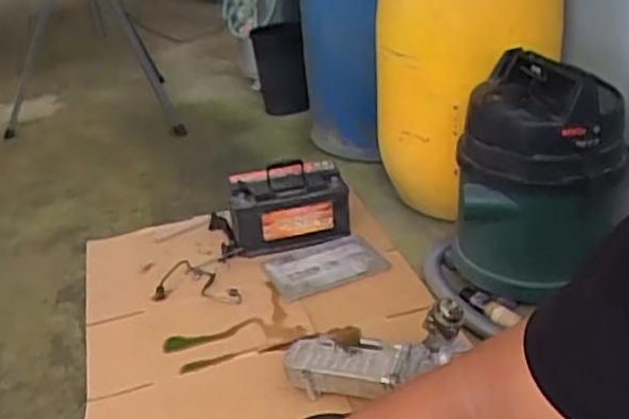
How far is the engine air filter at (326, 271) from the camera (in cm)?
183.7
